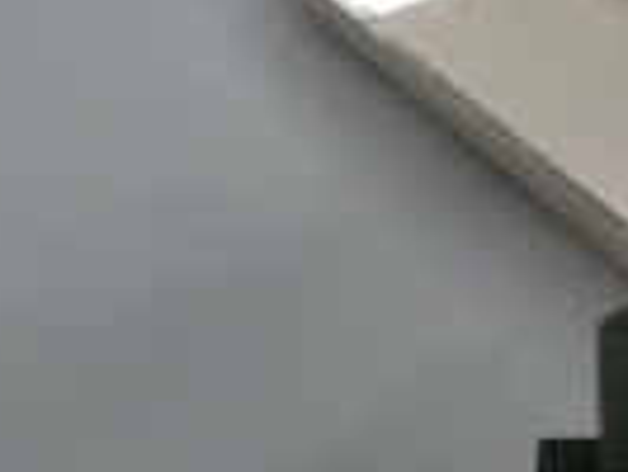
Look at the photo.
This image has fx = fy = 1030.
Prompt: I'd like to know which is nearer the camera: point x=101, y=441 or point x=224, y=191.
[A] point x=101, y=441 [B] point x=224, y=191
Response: [A]

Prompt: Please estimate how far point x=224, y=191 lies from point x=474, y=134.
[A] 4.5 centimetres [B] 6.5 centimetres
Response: [A]

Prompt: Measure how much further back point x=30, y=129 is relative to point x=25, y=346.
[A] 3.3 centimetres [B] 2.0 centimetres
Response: [A]

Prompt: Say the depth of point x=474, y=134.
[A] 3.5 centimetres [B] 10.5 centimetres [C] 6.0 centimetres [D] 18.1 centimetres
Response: [D]

